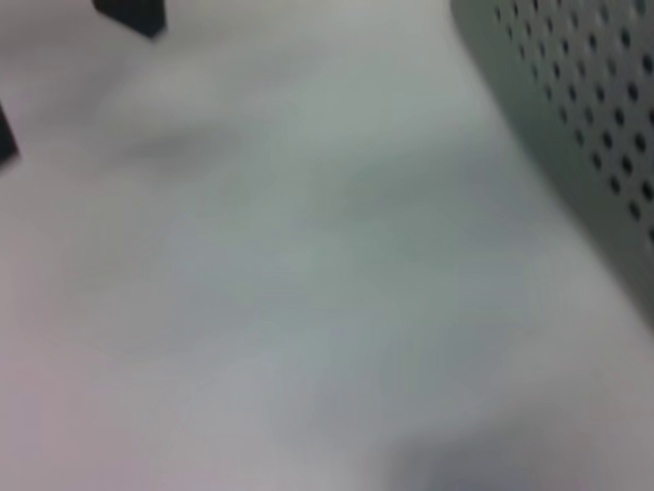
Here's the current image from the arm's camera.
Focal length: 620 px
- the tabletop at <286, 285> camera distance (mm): 233
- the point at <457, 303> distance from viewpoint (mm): 226
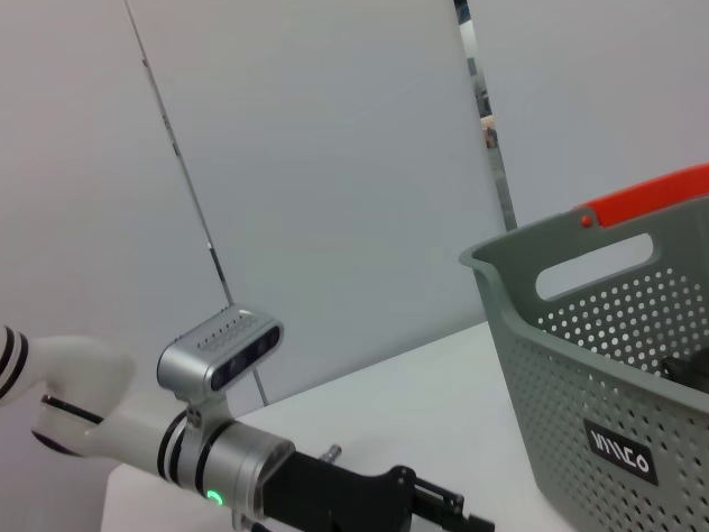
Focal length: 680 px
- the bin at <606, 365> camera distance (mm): 340
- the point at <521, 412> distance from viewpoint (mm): 481
